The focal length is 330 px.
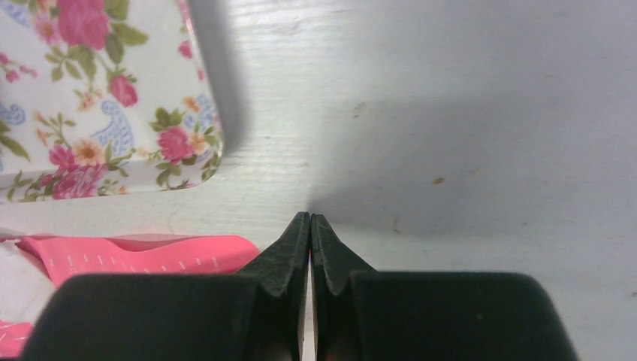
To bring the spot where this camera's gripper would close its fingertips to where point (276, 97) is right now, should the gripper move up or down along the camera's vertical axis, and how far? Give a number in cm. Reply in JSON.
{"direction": "up", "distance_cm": 5.2}

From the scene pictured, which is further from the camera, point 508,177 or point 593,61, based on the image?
point 508,177

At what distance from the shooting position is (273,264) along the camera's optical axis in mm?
86

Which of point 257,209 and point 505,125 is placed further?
point 257,209

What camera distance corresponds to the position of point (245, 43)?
127 mm

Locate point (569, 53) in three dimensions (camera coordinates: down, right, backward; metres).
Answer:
(-0.044, 0.088, -0.111)

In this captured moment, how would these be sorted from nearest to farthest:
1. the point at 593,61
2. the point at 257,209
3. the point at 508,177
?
the point at 593,61, the point at 508,177, the point at 257,209

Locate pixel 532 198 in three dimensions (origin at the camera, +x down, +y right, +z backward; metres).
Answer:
(0.008, 0.091, -0.135)

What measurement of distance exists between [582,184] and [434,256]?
66 millimetres

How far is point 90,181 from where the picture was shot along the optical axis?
154 mm

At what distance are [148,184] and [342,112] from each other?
0.090 meters

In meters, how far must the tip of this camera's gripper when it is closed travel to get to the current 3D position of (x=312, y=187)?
0.015

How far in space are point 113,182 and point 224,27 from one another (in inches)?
3.43

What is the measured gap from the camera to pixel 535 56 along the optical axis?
0.372 feet

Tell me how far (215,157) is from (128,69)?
0.050 metres

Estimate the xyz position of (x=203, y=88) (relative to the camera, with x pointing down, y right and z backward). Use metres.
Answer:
(-0.037, -0.046, -0.132)

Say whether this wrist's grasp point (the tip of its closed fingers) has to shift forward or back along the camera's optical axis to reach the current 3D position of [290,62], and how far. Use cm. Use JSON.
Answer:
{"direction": "back", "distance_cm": 2.2}

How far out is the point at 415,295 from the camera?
0.032 meters

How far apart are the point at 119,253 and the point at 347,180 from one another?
139mm

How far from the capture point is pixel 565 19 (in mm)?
107

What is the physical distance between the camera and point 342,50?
0.122 m

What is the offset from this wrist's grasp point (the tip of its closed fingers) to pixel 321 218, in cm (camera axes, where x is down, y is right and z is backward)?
(-0.2, 0.5, 1.5)

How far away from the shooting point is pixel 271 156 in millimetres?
146

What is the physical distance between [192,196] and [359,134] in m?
0.088

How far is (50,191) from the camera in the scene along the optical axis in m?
0.155

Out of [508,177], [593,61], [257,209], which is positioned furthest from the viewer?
[257,209]
